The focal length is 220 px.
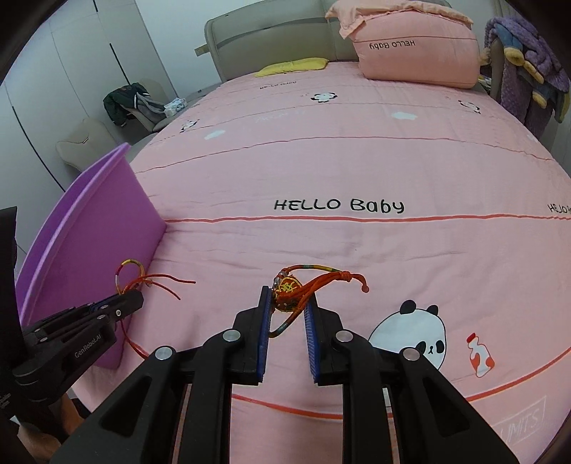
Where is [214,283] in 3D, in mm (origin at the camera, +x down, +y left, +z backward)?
(52, 97, -277)

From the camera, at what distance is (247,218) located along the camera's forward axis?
0.34 meters

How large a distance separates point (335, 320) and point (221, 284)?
0.21 m

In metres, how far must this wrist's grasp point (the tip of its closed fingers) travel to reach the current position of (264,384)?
0.12

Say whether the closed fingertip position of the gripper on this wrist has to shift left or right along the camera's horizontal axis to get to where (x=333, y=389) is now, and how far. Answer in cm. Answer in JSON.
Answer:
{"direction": "right", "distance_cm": 4.2}

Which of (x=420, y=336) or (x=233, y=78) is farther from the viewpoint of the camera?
(x=233, y=78)

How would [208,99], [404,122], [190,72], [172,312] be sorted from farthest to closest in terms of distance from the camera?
1. [190,72]
2. [208,99]
3. [404,122]
4. [172,312]

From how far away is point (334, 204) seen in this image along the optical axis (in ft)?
1.04

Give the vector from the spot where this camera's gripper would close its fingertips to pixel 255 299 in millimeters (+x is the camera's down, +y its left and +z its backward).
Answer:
(28, 38, -121)

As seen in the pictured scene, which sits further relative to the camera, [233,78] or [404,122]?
[233,78]

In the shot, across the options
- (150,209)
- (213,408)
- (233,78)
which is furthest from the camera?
(233,78)

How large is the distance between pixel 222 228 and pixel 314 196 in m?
0.15

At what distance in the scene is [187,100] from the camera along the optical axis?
1.46 m

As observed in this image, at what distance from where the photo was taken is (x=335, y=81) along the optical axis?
771 mm

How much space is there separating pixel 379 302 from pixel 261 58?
175.7 cm

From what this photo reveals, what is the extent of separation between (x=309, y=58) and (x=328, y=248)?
1.51 metres

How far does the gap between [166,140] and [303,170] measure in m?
0.75

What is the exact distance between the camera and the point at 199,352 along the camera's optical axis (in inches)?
2.64

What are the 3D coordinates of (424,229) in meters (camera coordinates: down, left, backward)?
(-0.020, -0.187, -0.257)

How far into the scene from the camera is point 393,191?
1.015ft

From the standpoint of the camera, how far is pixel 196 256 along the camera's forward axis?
315 mm

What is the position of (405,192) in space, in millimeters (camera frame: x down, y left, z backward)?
(-80, -186, -302)

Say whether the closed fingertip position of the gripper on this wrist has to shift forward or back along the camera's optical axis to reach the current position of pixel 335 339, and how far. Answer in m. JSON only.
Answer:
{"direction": "back", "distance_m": 0.055}

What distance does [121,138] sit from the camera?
123.6 centimetres

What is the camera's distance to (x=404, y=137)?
401mm

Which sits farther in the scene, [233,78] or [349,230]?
[233,78]

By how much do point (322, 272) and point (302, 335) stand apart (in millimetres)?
79
